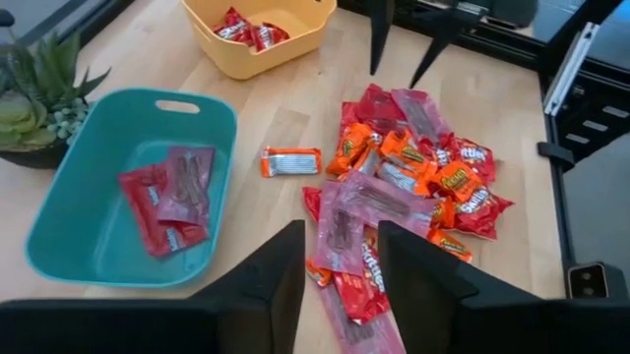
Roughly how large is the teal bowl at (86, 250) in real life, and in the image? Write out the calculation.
Physical size ≈ 20.8 cm
Edge pixels: (115, 286), (147, 88)
Size in the image = √((147 - 115)² + (286 - 88)²) = 201 px
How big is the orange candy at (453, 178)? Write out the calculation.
Physical size ≈ 4.8 cm
Edge pixels: (444, 168), (470, 196)
Size in the image = √((470 - 444)² + (196 - 168)²) = 38 px
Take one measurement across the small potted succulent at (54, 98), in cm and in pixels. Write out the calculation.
Physical size ≈ 13.6 cm
Edge pixels: (54, 33), (54, 167)
Size in the image = 167 - 33 = 134 px
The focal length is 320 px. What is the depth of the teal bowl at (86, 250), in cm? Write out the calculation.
Depth = focal length × physical size / size in the image = 320 × 20.8 / 201 = 33.1 cm
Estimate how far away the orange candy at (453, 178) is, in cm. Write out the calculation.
Depth = focal length × physical size / size in the image = 320 × 4.8 / 38 = 40.4 cm
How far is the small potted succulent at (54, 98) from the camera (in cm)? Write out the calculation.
Depth = focal length × physical size / size in the image = 320 × 13.6 / 134 = 32.5 cm
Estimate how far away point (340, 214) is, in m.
0.367
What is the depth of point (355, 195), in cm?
37.9
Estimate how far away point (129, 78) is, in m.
0.447
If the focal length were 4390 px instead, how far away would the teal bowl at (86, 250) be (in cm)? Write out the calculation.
Depth = focal length × physical size / size in the image = 4390 × 20.8 / 201 = 454.3 cm
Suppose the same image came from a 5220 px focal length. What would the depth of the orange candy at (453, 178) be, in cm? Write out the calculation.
Depth = focal length × physical size / size in the image = 5220 × 4.8 / 38 = 659.4 cm
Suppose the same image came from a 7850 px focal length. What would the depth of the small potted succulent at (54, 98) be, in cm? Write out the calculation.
Depth = focal length × physical size / size in the image = 7850 × 13.6 / 134 = 796.7 cm
